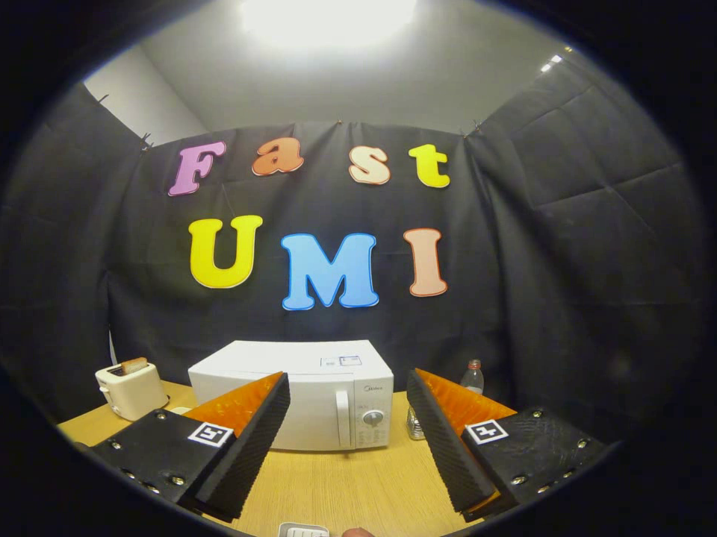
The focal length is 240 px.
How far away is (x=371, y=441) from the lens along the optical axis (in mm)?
374

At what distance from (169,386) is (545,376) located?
127.6 centimetres

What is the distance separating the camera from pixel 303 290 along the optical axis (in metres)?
0.834

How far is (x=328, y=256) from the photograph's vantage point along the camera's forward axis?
2.835ft

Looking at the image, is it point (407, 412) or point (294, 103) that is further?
point (294, 103)

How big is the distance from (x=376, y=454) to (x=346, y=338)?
49.7 centimetres

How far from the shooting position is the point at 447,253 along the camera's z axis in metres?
0.929

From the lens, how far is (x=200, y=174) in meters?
0.840

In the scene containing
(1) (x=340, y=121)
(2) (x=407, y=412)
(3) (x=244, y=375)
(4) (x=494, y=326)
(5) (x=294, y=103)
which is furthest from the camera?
(5) (x=294, y=103)

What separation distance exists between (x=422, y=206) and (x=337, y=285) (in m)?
0.505

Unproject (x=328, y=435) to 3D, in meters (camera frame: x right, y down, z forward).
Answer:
(-0.054, 0.369, 0.365)

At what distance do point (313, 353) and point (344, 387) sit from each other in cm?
16.1

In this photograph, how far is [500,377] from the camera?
745 millimetres

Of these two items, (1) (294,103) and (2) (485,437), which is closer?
(2) (485,437)

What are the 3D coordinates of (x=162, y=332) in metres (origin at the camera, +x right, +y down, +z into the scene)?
(-0.755, 0.274, 0.689)

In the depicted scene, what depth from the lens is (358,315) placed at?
85.0cm

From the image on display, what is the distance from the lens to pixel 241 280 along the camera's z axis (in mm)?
805
